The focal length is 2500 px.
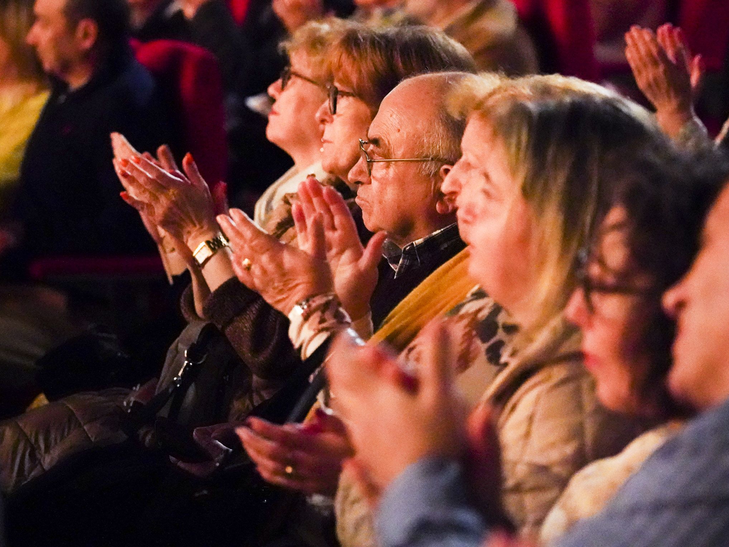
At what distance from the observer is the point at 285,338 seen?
13.9ft

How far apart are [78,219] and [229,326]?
121 inches

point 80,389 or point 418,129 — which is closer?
point 418,129

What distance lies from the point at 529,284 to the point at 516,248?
0.05 metres

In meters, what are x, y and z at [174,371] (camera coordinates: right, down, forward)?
(-0.36, 0.19, 4.73)

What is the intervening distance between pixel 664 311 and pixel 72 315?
15.4 ft

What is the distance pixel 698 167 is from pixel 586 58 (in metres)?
4.45

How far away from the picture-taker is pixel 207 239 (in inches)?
188

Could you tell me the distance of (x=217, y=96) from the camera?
726 centimetres

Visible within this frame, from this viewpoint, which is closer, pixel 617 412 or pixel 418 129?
pixel 617 412

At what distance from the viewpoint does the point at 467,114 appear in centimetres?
398

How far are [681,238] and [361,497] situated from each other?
2.69 feet

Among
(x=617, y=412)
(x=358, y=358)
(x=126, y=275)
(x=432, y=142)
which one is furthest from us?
(x=126, y=275)

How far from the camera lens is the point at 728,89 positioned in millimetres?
8095

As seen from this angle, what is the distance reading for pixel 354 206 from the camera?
4844mm

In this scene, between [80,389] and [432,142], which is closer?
[432,142]

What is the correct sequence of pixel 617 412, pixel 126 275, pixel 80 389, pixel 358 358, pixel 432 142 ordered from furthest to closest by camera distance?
pixel 126 275 > pixel 80 389 > pixel 432 142 > pixel 617 412 > pixel 358 358

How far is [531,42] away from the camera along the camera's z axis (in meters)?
6.47

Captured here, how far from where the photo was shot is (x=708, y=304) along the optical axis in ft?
6.60

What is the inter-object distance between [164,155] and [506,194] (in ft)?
7.48

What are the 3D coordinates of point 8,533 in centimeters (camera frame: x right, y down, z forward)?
(-58, 43, 410)

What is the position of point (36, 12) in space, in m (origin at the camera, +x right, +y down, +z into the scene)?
(-1.03, -0.82, 7.85)

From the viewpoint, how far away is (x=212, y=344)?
4.68 metres
